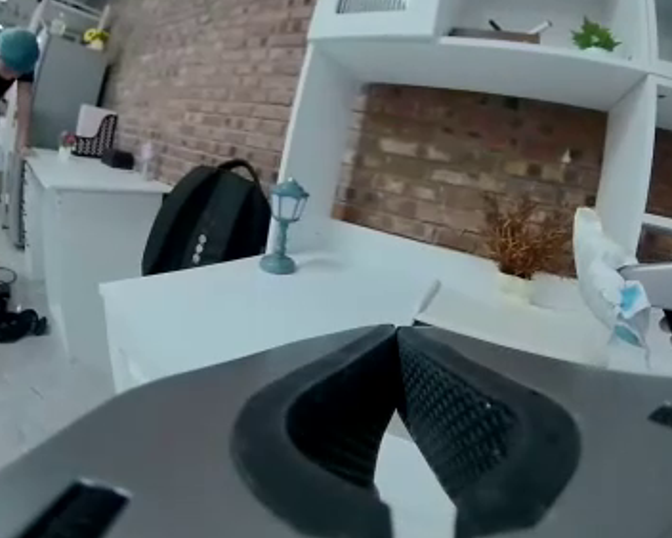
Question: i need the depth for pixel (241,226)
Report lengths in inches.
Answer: about 28.3 inches

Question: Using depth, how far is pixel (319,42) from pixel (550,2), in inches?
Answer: about 24.9 inches

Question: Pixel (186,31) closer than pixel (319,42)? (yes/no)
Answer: no

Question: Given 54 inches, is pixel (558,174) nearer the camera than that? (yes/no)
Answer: yes

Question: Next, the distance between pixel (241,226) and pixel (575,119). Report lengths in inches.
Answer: about 36.0 inches

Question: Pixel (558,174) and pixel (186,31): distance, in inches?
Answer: about 72.3 inches

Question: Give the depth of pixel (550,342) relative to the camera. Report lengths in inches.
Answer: about 11.9 inches

